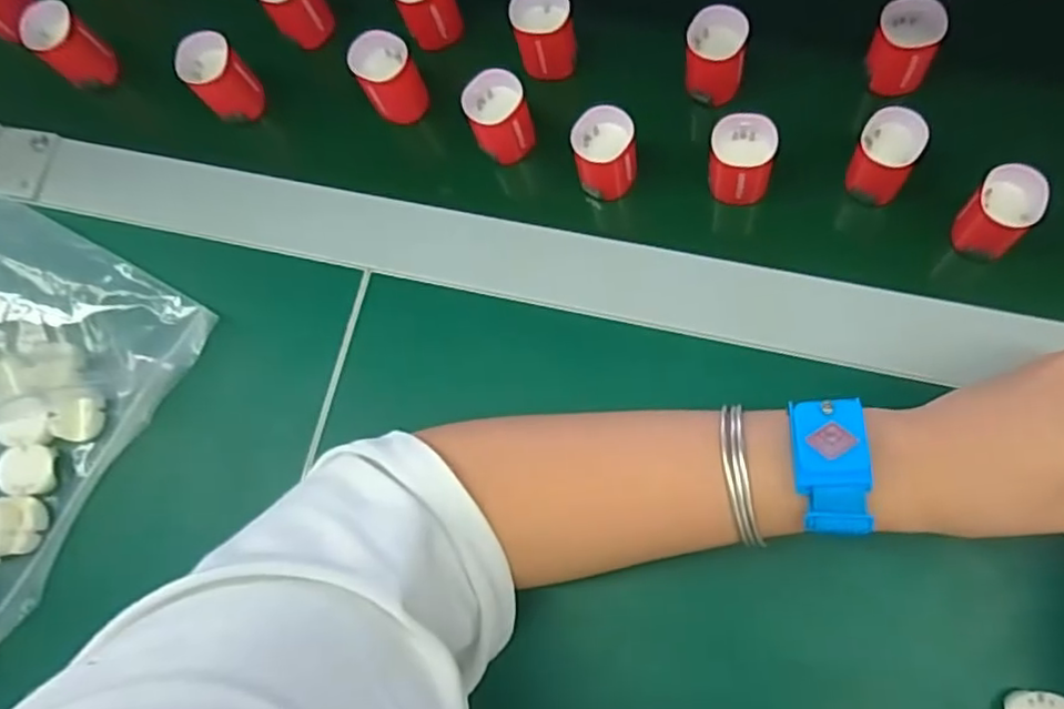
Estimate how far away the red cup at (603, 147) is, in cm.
35.3
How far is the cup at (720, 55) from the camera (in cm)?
35.8
